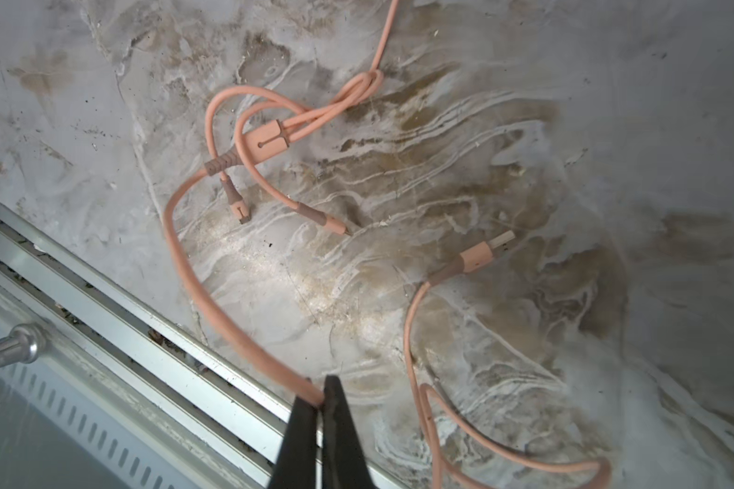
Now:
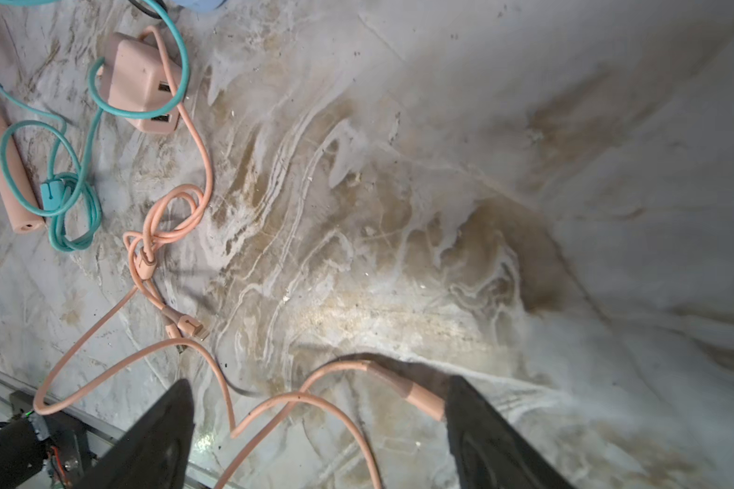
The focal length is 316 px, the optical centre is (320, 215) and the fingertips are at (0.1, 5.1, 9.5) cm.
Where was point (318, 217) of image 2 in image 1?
[463, 178]
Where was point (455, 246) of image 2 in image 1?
[561, 264]
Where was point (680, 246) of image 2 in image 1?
[689, 336]
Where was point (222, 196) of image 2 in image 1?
[371, 97]
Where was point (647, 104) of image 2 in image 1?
[730, 252]
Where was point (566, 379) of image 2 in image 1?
[573, 378]
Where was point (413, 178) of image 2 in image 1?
[564, 201]
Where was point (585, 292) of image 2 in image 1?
[622, 335]
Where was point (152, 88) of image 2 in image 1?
out of view
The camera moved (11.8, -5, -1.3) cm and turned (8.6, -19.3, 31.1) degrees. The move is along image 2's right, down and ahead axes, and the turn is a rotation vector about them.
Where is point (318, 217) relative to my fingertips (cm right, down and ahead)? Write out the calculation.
Match in image 1: (463, 178)
Lens distortion: small
With the camera's turn undone = (463, 178) rotated by (-8.6, 19.3, -31.1) degrees = (569, 107)
Disparity in x = 569 - 318 = 251 px
Pixels from centre = 569 - 320 = 249 px
Depth = (focal length * move right - pixels from centre * move ahead) / disparity = (316 * 11.8 - 249 * (-1.3)) / 251 = (3728.8 - (-323.7)) / 251 = 4052.5 / 251 = 16.1 cm
Right of the camera = (x - centre x) * depth / focal length = (318 - 320) * 16.1 / 316 = -0.1 cm
Down from the camera = (y - centre y) * depth / focal length = (217 - 215) * 16.1 / 316 = 0.1 cm
From the fingertips = (right, down, depth) - fingertips = (-0.1, 0.1, 16.1) - (0.1, 5.1, 9.5) = (-0.2, -5.0, 6.6) cm
Would closing now pinch that exact spot? no
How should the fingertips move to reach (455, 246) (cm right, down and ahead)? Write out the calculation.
Match in image 1: (561, 264)
Lens distortion: small
With the camera's turn undone = (561, 264) rotated by (-8.6, 19.3, -31.1) degrees = (796, 114)
Disparity in x = 796 - 455 = 341 px
Pixels from centre = 796 - 320 = 476 px
Depth = (focal length * move right - pixels from centre * move ahead) / disparity = (316 * 11.8 - 476 * (-1.3)) / 341 = (3728.8 - (-618.8)) / 341 = 4347.6 / 341 = 12.7 cm
Right of the camera = (x - centre x) * depth / focal length = (455 - 320) * 12.7 / 316 = 5.4 cm
Down from the camera = (y - centre y) * depth / focal length = (246 - 215) * 12.7 / 316 = 1.2 cm
From the fingertips = (right, down, depth) - fingertips = (5.4, 1.2, 12.7) - (0.1, 5.1, 9.5) = (5.3, -3.9, 3.2) cm
Would closing now pinch that exact spot? no
